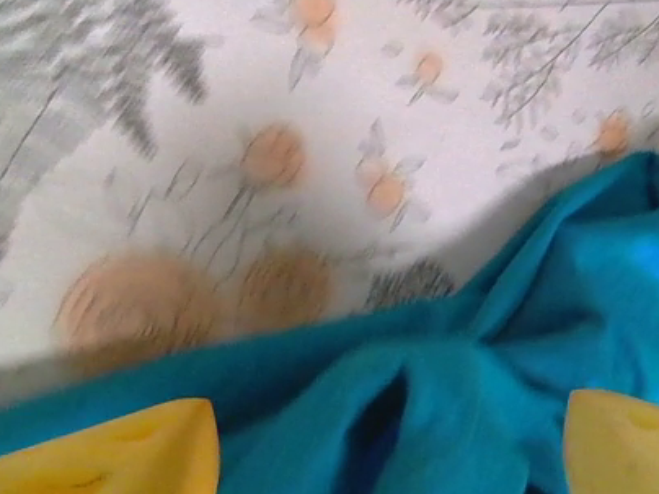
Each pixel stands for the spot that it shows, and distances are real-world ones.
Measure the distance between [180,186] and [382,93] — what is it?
0.066 meters

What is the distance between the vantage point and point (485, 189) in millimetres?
215

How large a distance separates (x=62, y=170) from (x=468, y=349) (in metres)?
0.112

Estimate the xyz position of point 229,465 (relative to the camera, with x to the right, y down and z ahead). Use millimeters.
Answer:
(-24, 53, 161)

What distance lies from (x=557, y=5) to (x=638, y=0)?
0.044 m

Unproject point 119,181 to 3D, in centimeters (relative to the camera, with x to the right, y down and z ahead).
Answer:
(-5.3, -1.7, 16.4)

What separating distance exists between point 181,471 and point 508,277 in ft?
0.474

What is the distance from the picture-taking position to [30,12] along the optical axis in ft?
0.485

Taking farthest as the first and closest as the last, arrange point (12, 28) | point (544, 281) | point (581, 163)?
point (581, 163)
point (544, 281)
point (12, 28)

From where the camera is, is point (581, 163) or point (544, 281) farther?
point (581, 163)

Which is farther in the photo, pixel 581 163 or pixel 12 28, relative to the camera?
pixel 581 163

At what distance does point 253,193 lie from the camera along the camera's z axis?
0.180m

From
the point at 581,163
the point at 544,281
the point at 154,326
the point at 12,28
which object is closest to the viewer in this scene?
the point at 12,28

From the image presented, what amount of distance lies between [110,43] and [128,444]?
0.110 meters

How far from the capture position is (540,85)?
0.711ft

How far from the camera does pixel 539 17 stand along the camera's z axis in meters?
0.211

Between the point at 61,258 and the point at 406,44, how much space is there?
0.376ft

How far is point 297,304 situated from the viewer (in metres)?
0.193

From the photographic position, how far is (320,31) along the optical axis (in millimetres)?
179

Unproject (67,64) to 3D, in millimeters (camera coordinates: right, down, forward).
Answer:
(-62, -44, 154)

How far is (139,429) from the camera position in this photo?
8.5 centimetres

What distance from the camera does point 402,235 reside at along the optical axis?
0.204m
